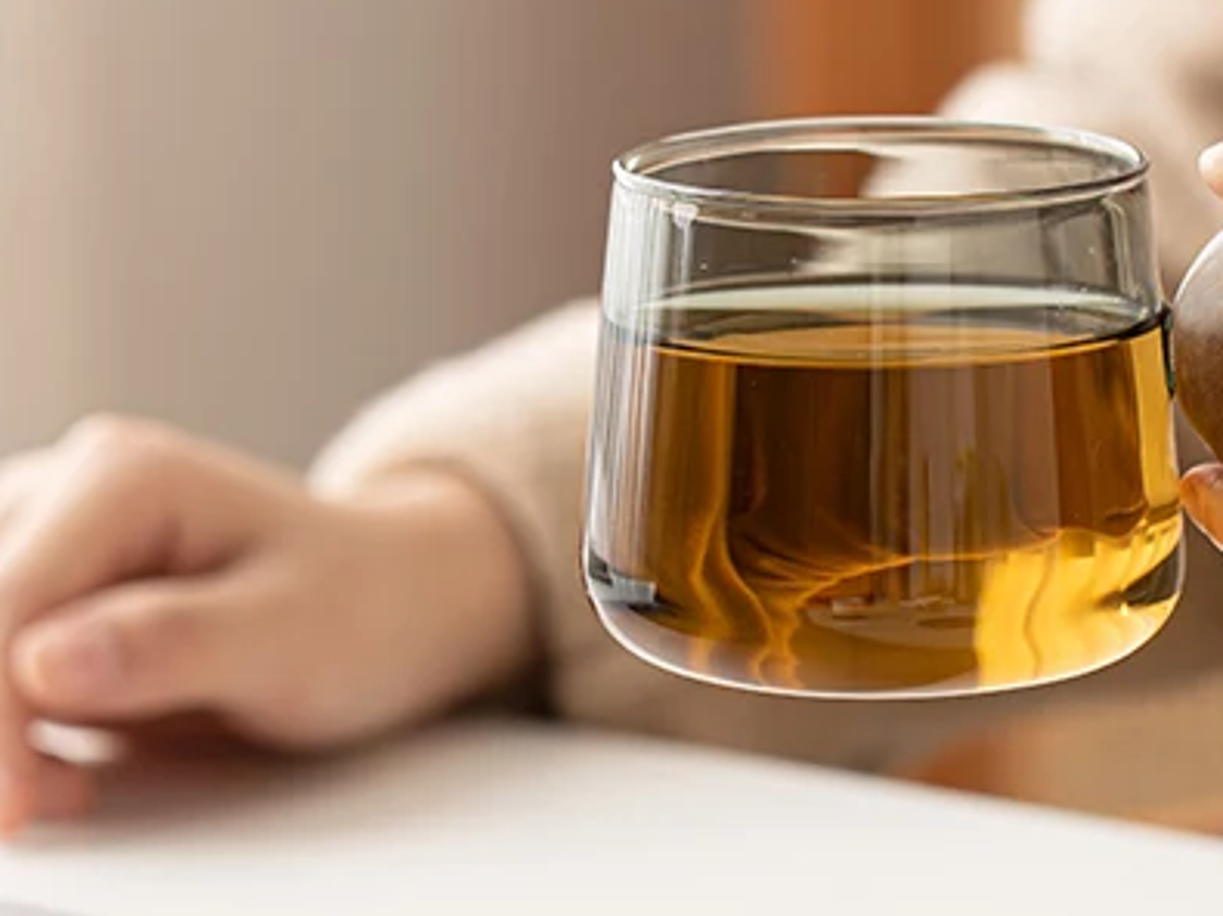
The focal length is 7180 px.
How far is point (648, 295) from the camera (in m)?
1.08
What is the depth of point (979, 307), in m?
1.06
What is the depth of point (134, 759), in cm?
155.2
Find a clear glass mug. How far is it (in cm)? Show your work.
Position in the image: (883, 406)
Opposite edges: (592, 440), (1165, 379)
Span in the image = sqrt((1165 - 592)**2 + (440 - 379)**2) = 576 px
Physical span ~ 8.6 cm
Depth = focal length * physical span / span in the image = 7180 * 8.6 / 576 = 107.2 cm
